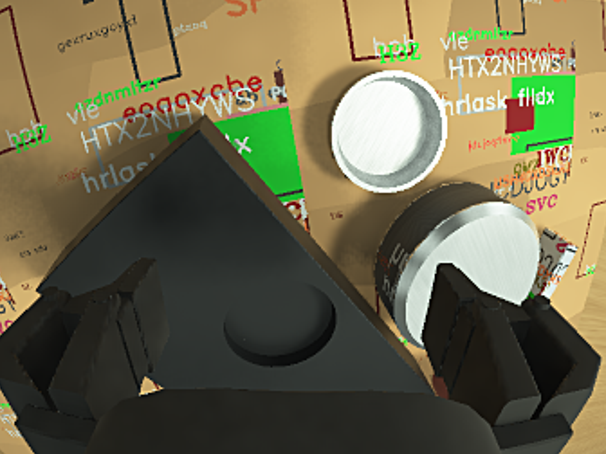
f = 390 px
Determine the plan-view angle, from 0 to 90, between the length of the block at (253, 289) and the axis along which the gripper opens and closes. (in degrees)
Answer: About 52 deg
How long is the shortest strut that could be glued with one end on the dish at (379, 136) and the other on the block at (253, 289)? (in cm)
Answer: About 2.9 centimeters
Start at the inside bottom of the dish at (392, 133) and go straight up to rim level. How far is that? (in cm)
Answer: About 1.0 centimeters
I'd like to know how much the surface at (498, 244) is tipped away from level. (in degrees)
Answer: About 0 deg
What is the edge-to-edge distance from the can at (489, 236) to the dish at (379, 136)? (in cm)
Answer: About 1.2 centimeters
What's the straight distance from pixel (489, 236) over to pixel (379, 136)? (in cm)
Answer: About 6.6 centimeters
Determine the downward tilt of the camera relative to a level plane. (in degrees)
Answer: About 62 deg
